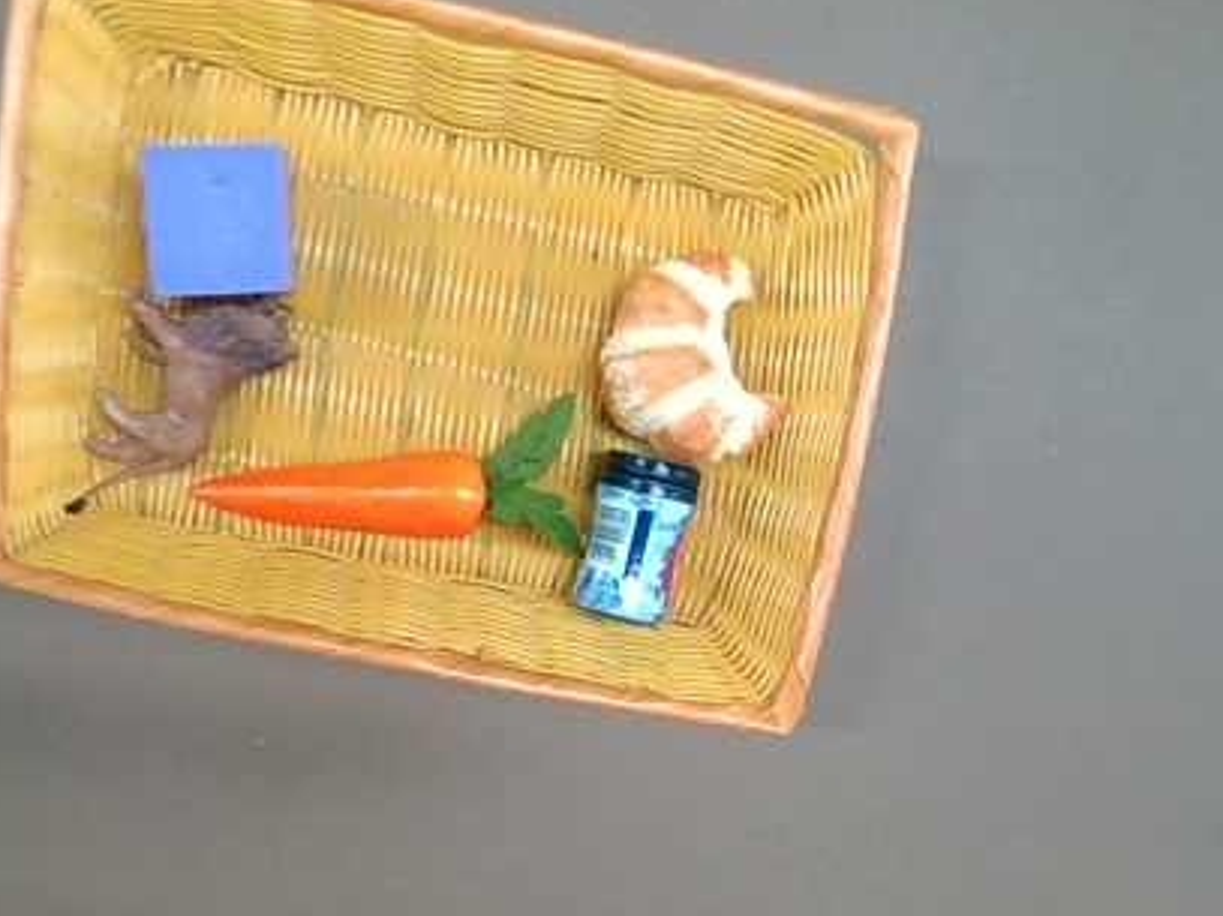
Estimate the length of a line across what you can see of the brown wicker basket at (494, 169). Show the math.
Actual span ≈ 28.4 cm
Edge pixels: (348, 654), (480, 13)
Apparent span = √((480 - 348)² + (654 - 13)²) = 654 px
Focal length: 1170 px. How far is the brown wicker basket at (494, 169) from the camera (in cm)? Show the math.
Distance from the camera = focal length · actual span / apparent span = 1170 · 28.4 / 654 = 50.8 cm
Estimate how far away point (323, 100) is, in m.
0.548
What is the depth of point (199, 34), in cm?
51.8
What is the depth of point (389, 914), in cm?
61.6
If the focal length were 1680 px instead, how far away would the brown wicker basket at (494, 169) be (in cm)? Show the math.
Distance from the camera = focal length · actual span / apparent span = 1680 · 28.4 / 654 = 73.0 cm
